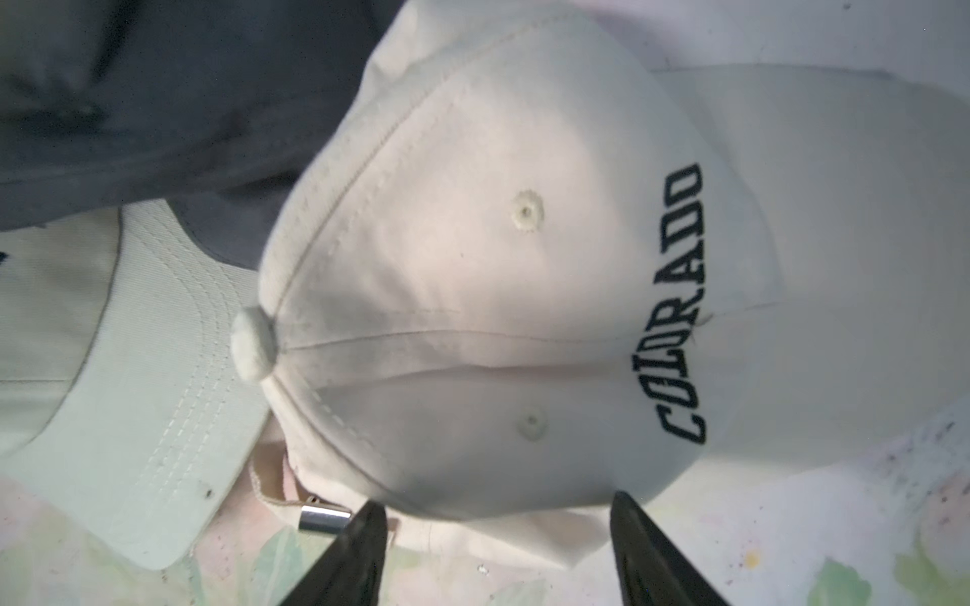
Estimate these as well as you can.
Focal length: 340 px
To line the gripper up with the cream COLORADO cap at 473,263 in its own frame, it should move 0.5 cm to the left and 5.6 cm up.
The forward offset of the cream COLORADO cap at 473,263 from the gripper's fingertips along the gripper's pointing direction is 3.0 cm.
